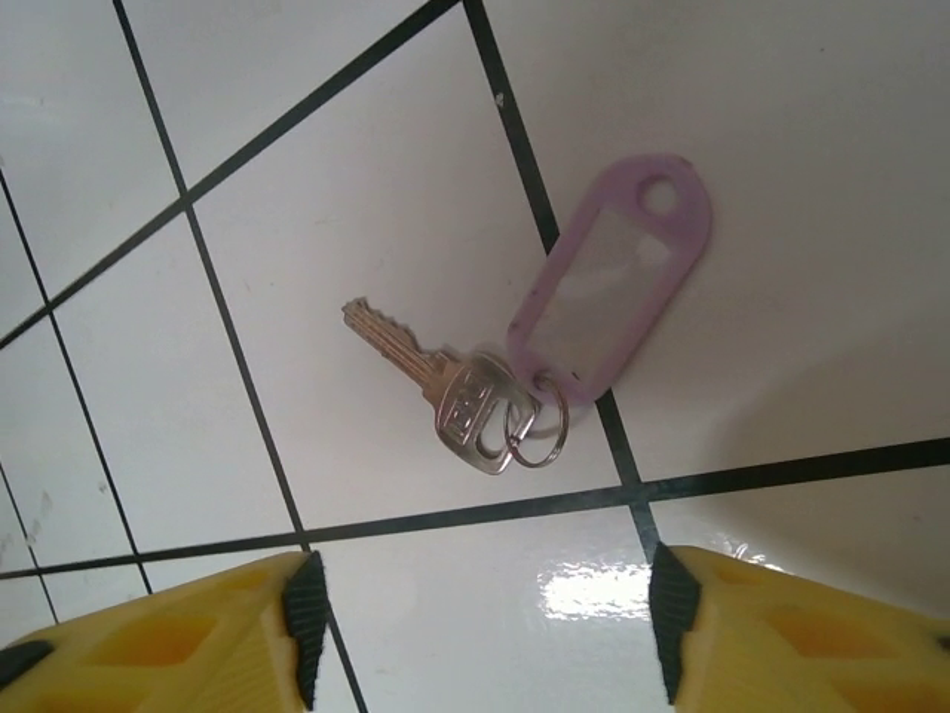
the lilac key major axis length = 4.9 cm.
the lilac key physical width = 2.2 cm.
